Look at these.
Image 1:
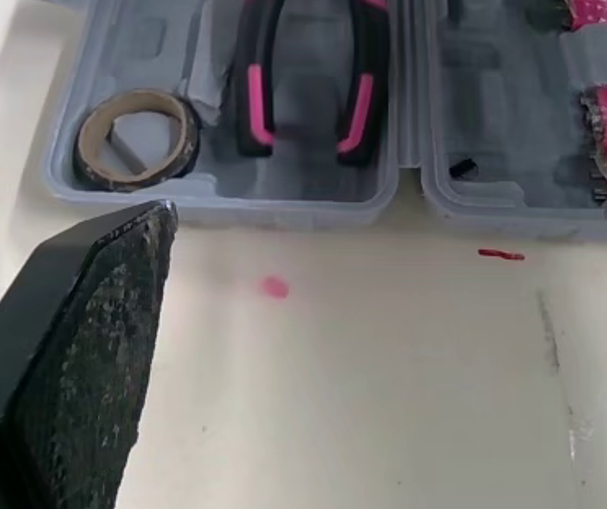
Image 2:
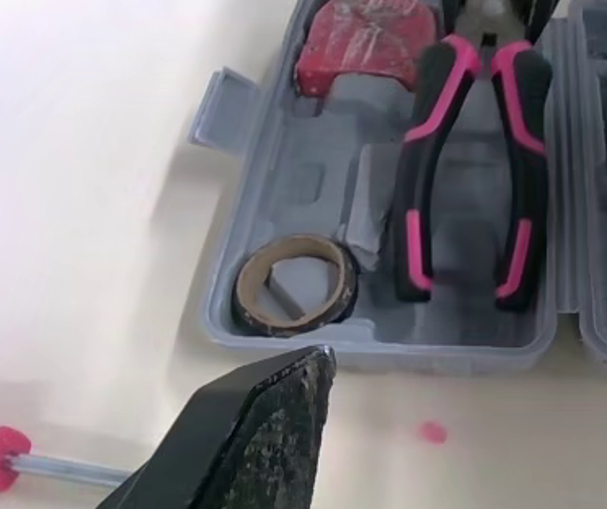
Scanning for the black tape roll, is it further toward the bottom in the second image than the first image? yes
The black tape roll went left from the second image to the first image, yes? yes
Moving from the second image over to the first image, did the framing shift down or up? down
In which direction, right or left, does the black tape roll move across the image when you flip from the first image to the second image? right
